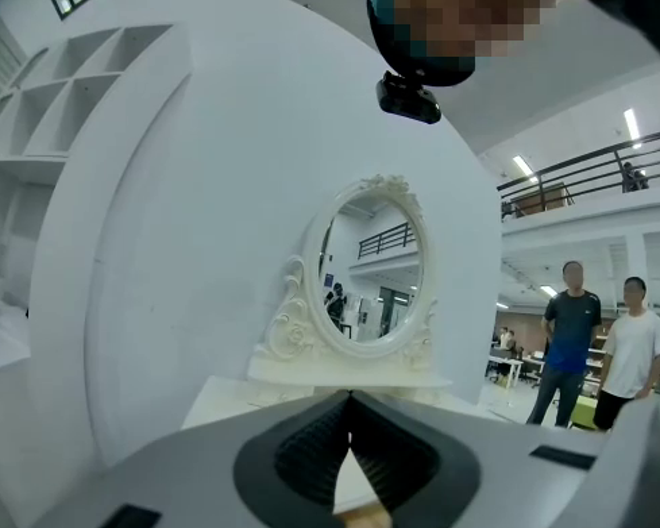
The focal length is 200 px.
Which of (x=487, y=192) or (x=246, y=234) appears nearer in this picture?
(x=246, y=234)

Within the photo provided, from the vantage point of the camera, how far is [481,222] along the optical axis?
3.354 ft

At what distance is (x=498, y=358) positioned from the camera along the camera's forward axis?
3.61 meters

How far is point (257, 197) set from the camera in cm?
66.2

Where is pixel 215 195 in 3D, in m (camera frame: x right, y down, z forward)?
(-0.378, -0.234, 0.624)

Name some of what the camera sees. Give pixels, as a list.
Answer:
- ornate oval mirror (365, 281)

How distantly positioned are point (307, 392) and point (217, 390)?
25.2 centimetres

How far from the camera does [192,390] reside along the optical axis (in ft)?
1.66

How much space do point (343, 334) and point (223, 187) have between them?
0.65 meters

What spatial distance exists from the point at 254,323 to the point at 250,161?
0.55 m

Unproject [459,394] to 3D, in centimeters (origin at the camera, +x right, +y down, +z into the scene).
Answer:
(67.6, 67.3, 80.5)

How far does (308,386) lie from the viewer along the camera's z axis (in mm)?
471

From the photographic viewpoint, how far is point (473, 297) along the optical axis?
2.980 feet

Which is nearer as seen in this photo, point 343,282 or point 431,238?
point 343,282

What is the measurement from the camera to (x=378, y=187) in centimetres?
74.3

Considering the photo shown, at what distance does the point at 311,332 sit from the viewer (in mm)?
608

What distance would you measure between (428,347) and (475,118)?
5264 millimetres

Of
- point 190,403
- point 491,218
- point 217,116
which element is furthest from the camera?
point 491,218
